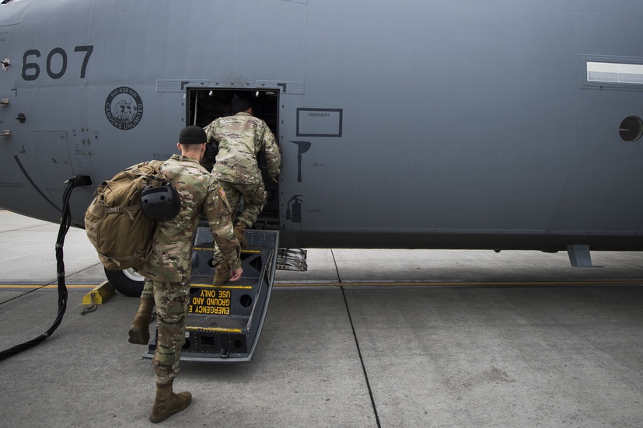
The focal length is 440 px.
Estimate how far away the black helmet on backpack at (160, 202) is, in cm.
290.4
